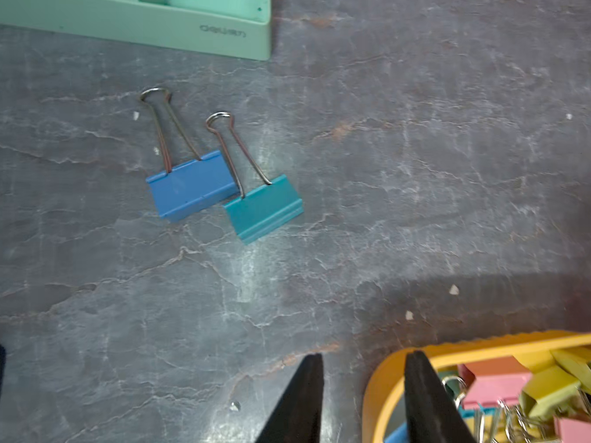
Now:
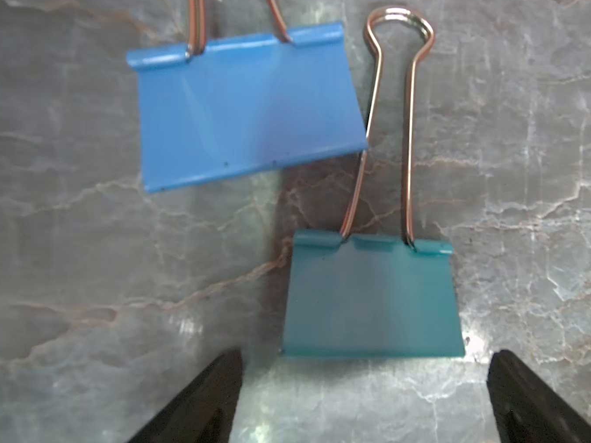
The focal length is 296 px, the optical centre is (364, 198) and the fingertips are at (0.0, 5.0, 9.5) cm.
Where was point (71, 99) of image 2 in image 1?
[90, 194]
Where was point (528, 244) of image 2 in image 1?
[303, 243]
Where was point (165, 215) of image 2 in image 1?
[125, 239]
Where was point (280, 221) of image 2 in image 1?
[179, 239]
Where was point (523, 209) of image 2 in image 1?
[298, 227]
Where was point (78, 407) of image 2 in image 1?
[68, 337]
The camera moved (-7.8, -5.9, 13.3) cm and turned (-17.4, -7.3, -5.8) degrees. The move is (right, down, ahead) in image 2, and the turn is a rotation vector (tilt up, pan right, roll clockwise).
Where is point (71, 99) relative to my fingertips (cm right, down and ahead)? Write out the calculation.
In image 1: (90, 194)
Lens distortion: small
With the camera's turn undone = (90, 194) rotated by (17.4, 7.3, 5.8) degrees = (145, 81)
Parallax in x = 145 - 71 = 74 px
Pixels from centre = 145 - 364 = -219 px
Depth = (focal length * move right - pixels from centre * move ahead) / parallax = (296 * (-7.8) - (-219) * 13.3) / 74 = (-2308.8 - (-2912.7)) / 74 = 603.9 / 74 = 8.2 cm
Right of the camera = (x - centre x) * depth / focal length = (71 - 364) * 8.2 / 296 = -8.1 cm
Down from the camera = (y - centre y) * depth / focal length = (99 - 198) * 8.2 / 296 = -2.7 cm
Offset = (right, down, depth) - fingertips = (-8.1, -2.7, 8.2) - (0.0, 5.0, 9.5) = (-8.1, -7.7, -1.3) cm
Between the fingers? no
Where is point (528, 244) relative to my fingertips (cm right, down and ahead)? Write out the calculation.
In image 1: (303, 243)
Lens distortion: small
With the camera's turn undone = (303, 243) rotated by (17.4, 7.3, 5.8) degrees = (342, 148)
Parallax in x = 342 - 528 = -186 px
Pixels from centre = 342 - 364 = -22 px
Depth = (focal length * move right - pixels from centre * move ahead) / parallax = (296 * (-7.8) - (-22) * 13.3) / (-186) = (-2308.8 - (-292.6)) / (-186) = -2016.2 / (-186) = 10.8 cm
Right of the camera = (x - centre x) * depth / focal length = (528 - 364) * 10.8 / 296 = 6.0 cm
Down from the camera = (y - centre y) * depth / focal length = (244 - 198) * 10.8 / 296 = 1.7 cm
Offset = (right, down, depth) - fingertips = (6.0, 1.7, 10.8) - (0.0, 5.0, 9.5) = (6.0, -3.3, 1.3) cm
Between the fingers? no
